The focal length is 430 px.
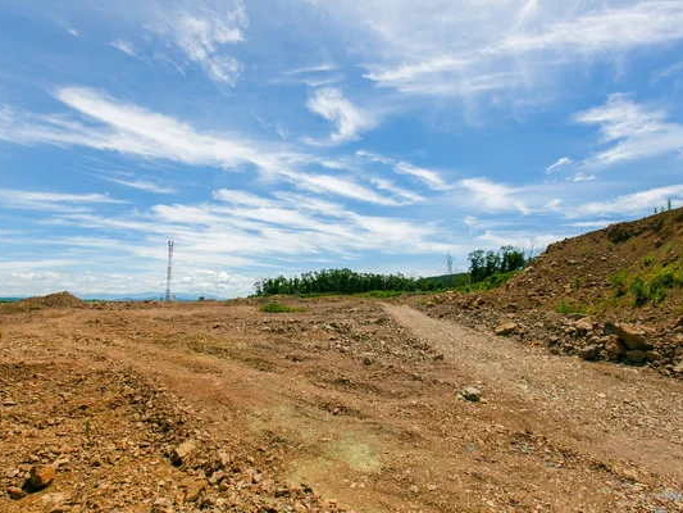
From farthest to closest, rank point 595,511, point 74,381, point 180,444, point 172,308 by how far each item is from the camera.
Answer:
point 172,308
point 74,381
point 180,444
point 595,511

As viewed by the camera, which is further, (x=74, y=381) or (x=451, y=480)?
(x=74, y=381)

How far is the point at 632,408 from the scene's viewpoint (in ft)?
23.4

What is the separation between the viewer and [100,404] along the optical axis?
238 inches

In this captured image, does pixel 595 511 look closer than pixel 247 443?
Yes

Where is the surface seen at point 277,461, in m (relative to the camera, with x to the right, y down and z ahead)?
(-0.75, 2.39, 5.05)

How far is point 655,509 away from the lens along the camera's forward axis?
172 inches

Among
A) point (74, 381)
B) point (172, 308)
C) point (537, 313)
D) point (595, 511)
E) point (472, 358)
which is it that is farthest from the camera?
point (172, 308)

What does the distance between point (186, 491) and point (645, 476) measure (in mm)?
5060

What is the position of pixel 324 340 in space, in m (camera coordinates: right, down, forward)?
(-0.43, 2.14, 11.01)

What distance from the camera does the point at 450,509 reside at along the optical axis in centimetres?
426

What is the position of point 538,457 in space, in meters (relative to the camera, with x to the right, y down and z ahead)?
(2.44, 2.48, 5.40)

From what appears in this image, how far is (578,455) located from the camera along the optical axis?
17.7 ft

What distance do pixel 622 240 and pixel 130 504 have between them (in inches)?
821

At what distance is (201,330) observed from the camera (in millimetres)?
11974

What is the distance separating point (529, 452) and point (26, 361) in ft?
25.8

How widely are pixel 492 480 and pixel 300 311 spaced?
44.1ft

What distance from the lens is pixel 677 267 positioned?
13170 mm

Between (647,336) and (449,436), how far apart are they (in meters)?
6.82

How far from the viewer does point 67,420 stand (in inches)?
219

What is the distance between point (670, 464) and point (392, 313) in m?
11.7

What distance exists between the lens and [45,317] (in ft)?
45.2
